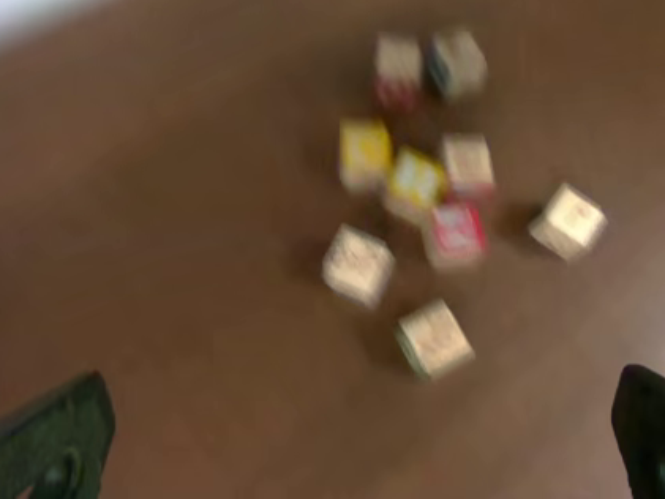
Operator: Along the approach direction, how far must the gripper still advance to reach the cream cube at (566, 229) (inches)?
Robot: approximately 8.7 in
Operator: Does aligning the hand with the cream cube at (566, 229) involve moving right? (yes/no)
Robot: yes
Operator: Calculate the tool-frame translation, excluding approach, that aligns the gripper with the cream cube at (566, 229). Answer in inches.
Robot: 5.1 in to the right and 3.2 in down
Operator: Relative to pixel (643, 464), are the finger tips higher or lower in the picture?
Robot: higher
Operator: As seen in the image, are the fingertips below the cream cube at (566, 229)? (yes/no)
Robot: yes
